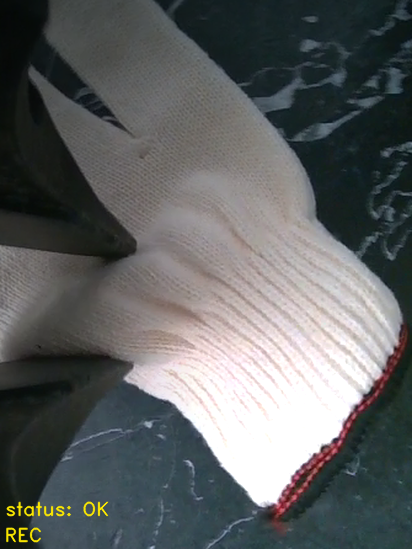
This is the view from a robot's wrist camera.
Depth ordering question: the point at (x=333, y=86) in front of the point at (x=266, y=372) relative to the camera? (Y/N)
N
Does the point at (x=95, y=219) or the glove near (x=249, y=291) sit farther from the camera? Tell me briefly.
The farther one is the glove near (x=249, y=291).
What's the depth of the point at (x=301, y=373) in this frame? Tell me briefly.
I'd estimate 13.1 cm.
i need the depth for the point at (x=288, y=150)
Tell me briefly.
That's 14.7 cm.
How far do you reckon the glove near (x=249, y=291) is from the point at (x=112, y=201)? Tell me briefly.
Roughly 4.9 cm in a straight line.
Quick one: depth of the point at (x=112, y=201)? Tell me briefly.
Its depth is about 14.4 cm.
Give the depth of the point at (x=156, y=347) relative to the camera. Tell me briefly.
About 13.4 cm from the camera.
